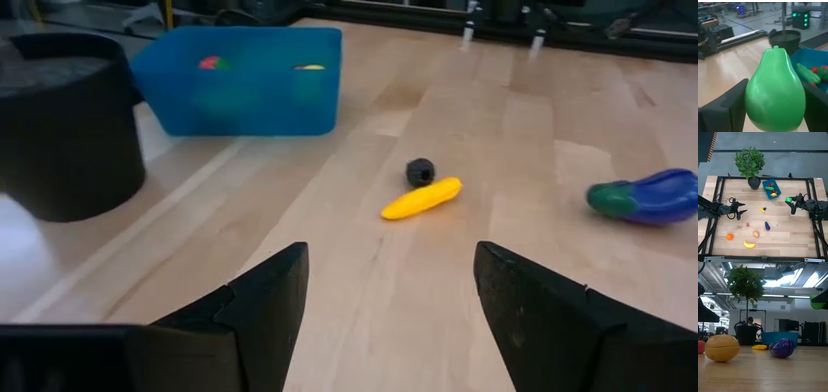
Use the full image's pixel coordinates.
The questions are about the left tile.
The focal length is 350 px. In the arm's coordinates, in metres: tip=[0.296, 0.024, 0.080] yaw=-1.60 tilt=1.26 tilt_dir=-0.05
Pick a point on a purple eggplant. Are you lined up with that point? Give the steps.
Purple eggplant: at (645, 196)
Spot straight below the gripper: (363, 390)
Gap right in the picture: about 0.188 m
Gap up in the picture: about 0.111 m
Picture right, in the arm's axes = (cos(yaw), sin(yaw)) = (cos(-1.60), sin(-1.60)) = (-0.029, -1.000)
Picture up, in the arm's axes = (-sin(yaw), cos(yaw)) = (1.000, -0.029)
Move = gap right * picture right + gap up * picture up = 0.188 * (-0.029, -1.000) + 0.111 * (1.000, -0.029) = (0.106, -0.191) m
Target = tip + move = (0.296, 0.024) + (0.106, -0.191) = (0.402, -0.167) m
Length of the move = sqrt(0.106^2 + (-0.191)^2) = 0.218 m
Lined up (within 0.02 m)? 0.218 >= 0.02, so no
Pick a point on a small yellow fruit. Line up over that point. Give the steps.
Small yellow fruit: at (421, 198)
Spot straight below the gripper: (363, 390)
Gap right in the picture: about 0.042 m
Gap up in the picture: about 0.123 m
Picture right, in the arm's axes = (cos(yaw), sin(yaw)) = (cos(-1.60), sin(-1.60)) = (-0.029, -1.000)
Picture up, in the arm's axes = (-sin(yaw), cos(yaw)) = (1.000, -0.029)
Move = gap right * picture right + gap up * picture up = 0.042 * (-0.029, -1.000) + 0.123 * (1.000, -0.029) = (0.122, -0.046) m
Target = tip + move = (0.296, 0.024) + (0.122, -0.046) = (0.418, -0.022) m
Length of the move = sqrt(0.122^2 + (-0.046)^2) = 0.130 m
Lined up to begin with (within 0.02 m)? 0.130 >= 0.02, so no
